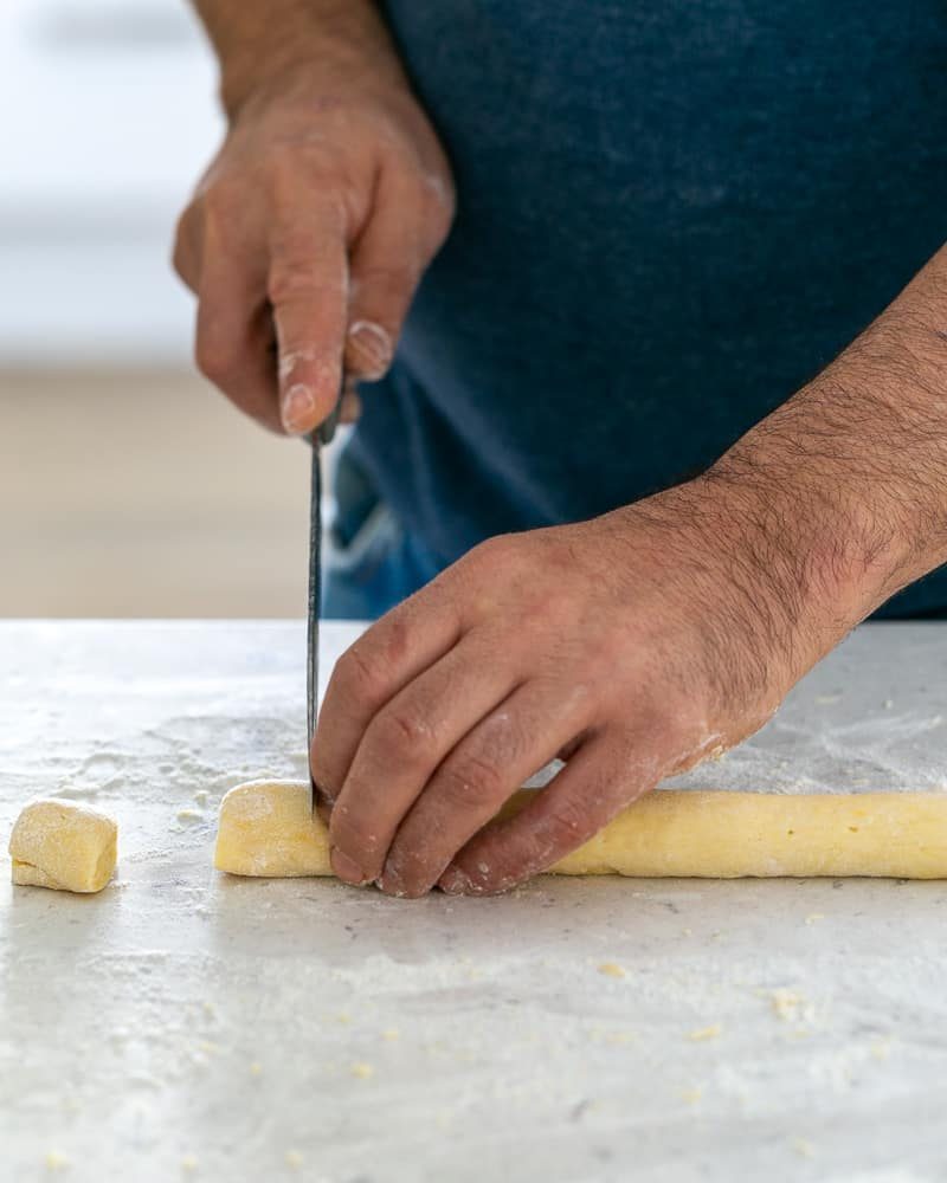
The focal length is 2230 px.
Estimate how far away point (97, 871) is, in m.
0.607
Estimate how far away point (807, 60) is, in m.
0.754
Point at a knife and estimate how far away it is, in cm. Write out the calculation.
Location: (316, 582)
Endpoints: (313, 806), (337, 401)
Size in the image = √((337 − 313)² + (806 − 401)²) = 406 px
Actual size ≈ 12.3 cm
Distance = focal length × actual size ÷ size in the image = 2230 × 12.3 ÷ 406 = 67.6 cm
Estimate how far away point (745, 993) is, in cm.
55.9
